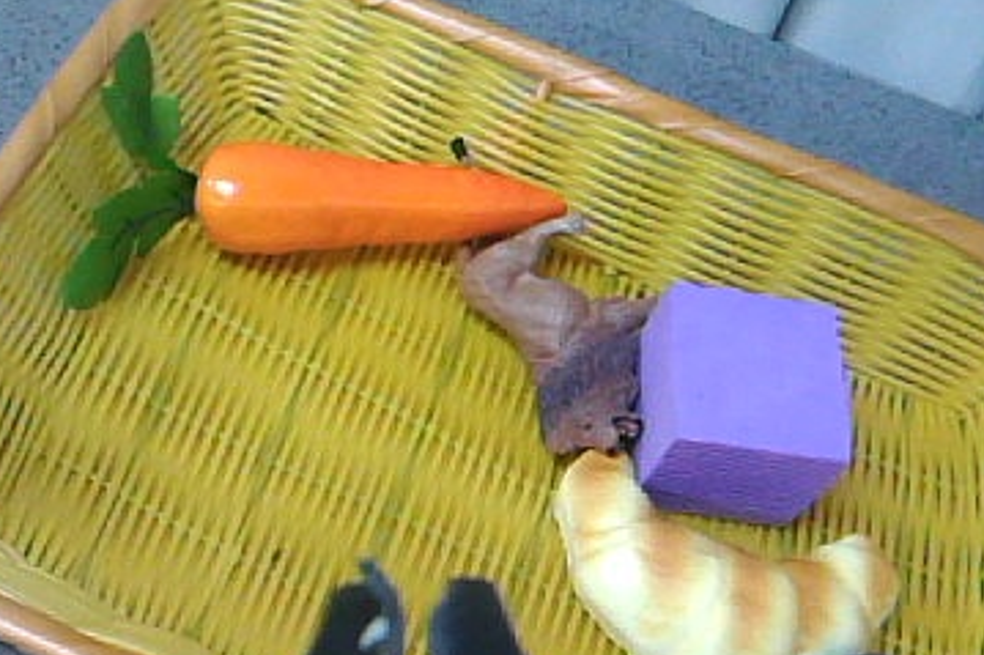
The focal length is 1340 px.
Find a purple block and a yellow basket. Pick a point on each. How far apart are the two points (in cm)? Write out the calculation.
Purple block: pixel (746, 409), depth ≈ 43.7 cm
Yellow basket: pixel (132, 486), depth ≈ 43.9 cm
Gap across the image ≈ 20.2 cm
Depth gap = 43.9 - 43.7 = 0.2 cm
Distance = sqrt(gap across the image^2 + depth gap^2) = sqrt(20.2^2 + 0.2^2) = 20.2 cm
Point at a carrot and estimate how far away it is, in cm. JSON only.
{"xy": [267, 198], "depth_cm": 47.4}
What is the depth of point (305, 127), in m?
0.54
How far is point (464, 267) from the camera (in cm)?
49.4
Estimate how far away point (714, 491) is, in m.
0.46
